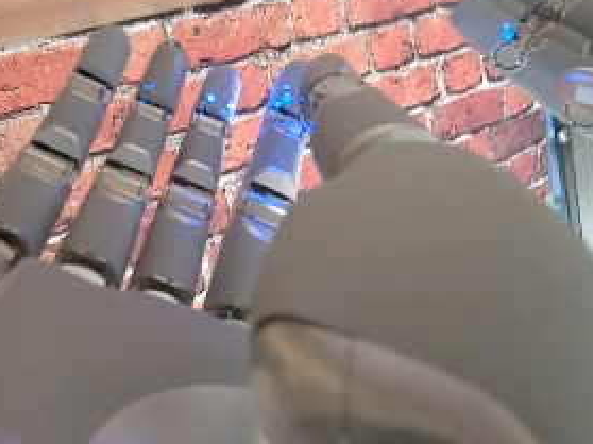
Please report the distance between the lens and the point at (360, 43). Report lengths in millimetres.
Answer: 752 millimetres
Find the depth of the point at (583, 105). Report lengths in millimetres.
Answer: 200 millimetres
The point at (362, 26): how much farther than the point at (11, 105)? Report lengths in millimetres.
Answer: 272 millimetres
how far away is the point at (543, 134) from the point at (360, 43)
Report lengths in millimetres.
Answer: 473 millimetres
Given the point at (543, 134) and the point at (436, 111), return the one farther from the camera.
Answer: The point at (543, 134)
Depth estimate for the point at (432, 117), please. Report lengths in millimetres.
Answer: 859 millimetres
